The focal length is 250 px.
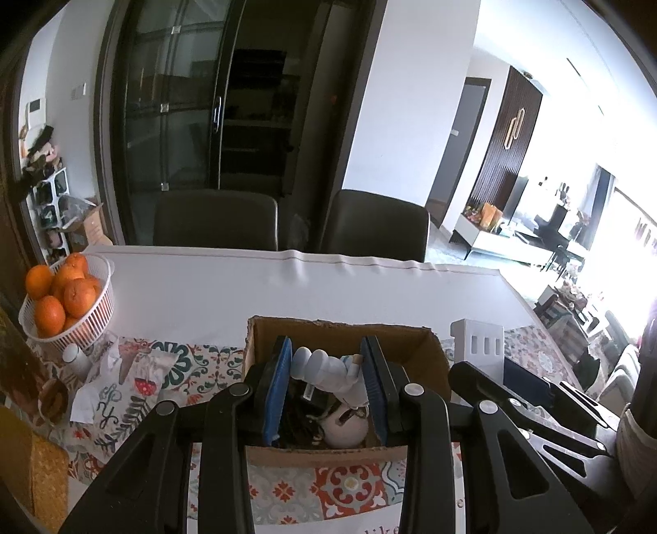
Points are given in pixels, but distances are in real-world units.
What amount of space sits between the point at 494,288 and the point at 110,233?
6.945 feet

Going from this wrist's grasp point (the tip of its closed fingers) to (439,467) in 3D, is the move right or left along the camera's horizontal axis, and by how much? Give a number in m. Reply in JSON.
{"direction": "right", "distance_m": 0.028}

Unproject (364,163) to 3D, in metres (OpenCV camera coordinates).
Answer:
(0.221, -0.656, 1.309)

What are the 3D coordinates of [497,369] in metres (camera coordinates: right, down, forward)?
(0.116, 0.060, 0.134)

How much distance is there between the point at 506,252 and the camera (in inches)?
95.76

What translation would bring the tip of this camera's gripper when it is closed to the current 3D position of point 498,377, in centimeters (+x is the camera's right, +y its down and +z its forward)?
(11.7, 3.2, 0.2)

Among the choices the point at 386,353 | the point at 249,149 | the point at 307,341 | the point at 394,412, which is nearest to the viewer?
the point at 394,412

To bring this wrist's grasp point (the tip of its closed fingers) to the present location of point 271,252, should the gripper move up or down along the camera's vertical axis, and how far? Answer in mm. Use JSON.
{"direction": "up", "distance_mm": 104}

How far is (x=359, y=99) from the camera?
1.06 meters

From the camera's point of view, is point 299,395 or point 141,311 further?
point 141,311

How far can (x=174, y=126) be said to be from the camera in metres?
1.05

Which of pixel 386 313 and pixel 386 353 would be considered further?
pixel 386 313

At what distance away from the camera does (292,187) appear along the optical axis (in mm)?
1572

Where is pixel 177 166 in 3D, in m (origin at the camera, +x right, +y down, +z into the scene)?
(-0.888, -0.672, 1.211)

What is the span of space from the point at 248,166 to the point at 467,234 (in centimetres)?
264.3

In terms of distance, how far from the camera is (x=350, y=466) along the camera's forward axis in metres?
0.28

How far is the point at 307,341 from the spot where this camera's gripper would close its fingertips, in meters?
0.18

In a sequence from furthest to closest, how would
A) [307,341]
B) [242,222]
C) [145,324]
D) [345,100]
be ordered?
1. [345,100]
2. [242,222]
3. [145,324]
4. [307,341]

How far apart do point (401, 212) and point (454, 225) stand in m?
2.25

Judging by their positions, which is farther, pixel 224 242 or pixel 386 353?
pixel 224 242

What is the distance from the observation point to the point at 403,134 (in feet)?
3.99

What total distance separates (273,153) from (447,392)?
306.4 centimetres

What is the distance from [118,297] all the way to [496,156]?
10.382 feet

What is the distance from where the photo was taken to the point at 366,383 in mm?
97

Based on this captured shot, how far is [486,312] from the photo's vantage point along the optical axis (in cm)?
61.2

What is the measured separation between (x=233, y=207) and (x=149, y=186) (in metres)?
1.15

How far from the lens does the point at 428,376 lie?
0.30 m
